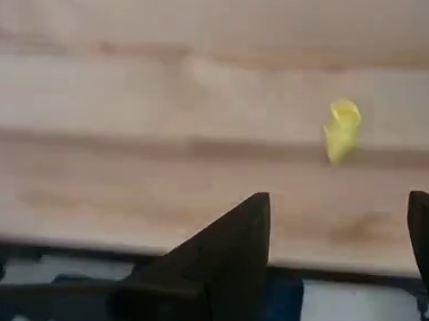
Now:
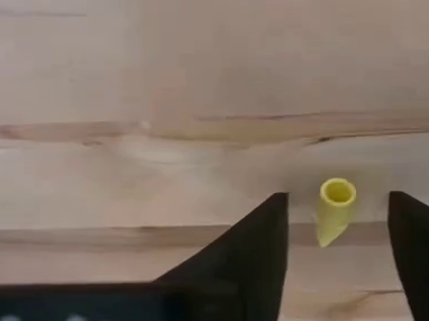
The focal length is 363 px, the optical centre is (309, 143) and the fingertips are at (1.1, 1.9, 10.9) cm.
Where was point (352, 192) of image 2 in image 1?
[357, 114]
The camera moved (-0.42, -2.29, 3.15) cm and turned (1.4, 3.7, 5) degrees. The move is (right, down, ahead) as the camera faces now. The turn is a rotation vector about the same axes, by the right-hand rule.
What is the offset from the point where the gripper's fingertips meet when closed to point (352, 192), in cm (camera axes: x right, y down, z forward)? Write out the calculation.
Same point in image 1: (357, 114)
Lens distortion: small
Without the rotation = (357, 114) rotated by (-1.4, -3.7, -5) degrees = (331, 120)
Disparity in y = 120 − 192 = -72 px
Pixels from centre = 120 − 143 = -23 px
Depth = (focal length × move down − pixels from centre × move ahead) / disparity = (363 × (-2.29) − (-23) × 3.15) / (-72) = (-831.27 − (-72.45)) / (-72) = -758.82 / (-72) = 10.5 cm
Right of the camera = (x − centre x) × depth / focal length = (352 − 309) × 10.5 / 363 = 1.2 cm
Down from the camera = (y − centre y) × depth / focal length = (192 − 143) × 10.5 / 363 = 1.4 cm
Offset = (right, down, depth) − fingertips = (1.2, 1.4, 10.5) − (1.1, 1.9, 10.9) = (0.1, -0.5, -0.4) cm
If I closed now, would that point be between the fingertips? yes
